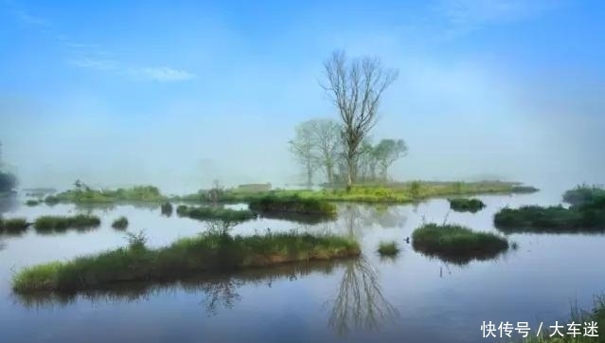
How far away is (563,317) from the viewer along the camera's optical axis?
1237cm

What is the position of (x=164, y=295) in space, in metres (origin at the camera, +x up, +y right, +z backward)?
(-3.47, -3.88, -15.18)

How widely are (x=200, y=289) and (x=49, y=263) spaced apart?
4726 mm

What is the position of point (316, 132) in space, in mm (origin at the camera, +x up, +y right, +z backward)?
(5717, 2066, -78625)

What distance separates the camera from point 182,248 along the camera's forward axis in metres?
18.4

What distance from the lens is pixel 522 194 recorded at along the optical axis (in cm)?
6769

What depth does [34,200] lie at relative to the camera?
60562 mm

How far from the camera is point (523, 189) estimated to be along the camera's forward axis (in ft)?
258

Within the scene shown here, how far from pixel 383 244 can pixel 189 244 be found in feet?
26.0

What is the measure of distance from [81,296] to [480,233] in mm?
15912

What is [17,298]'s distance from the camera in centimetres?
1454

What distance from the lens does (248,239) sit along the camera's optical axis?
2028 cm

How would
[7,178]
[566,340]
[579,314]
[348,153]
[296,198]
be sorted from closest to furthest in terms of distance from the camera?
[566,340]
[579,314]
[296,198]
[348,153]
[7,178]

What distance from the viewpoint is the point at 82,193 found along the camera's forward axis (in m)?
59.8

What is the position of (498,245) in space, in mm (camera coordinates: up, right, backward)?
(-3077, 8115, -22375)

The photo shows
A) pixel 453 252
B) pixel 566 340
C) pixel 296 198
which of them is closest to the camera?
pixel 566 340

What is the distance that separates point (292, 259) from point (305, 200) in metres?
22.6

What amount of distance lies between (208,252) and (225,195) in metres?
41.6

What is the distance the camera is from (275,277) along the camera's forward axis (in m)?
17.5

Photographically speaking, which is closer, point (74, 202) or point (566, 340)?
point (566, 340)

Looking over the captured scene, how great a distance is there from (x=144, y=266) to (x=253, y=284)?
3459mm

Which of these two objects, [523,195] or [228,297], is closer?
[228,297]

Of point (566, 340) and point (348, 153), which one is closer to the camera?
point (566, 340)
